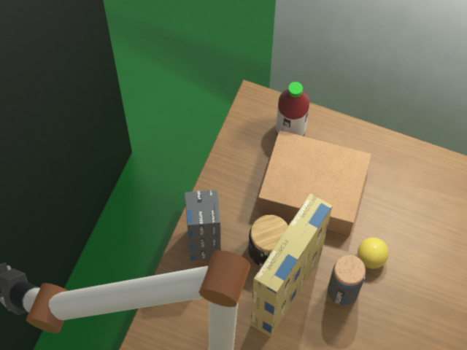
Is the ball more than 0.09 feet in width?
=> yes
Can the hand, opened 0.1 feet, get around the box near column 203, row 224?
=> no
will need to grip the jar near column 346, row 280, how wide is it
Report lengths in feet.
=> It's about 0.2 feet across.
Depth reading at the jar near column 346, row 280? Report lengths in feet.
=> Roughly 6.4 feet from the viewpoint.
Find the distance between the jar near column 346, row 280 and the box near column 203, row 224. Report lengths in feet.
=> Roughly 1.0 feet in a straight line.
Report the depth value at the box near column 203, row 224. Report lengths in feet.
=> The camera is 6.4 feet from the box near column 203, row 224.
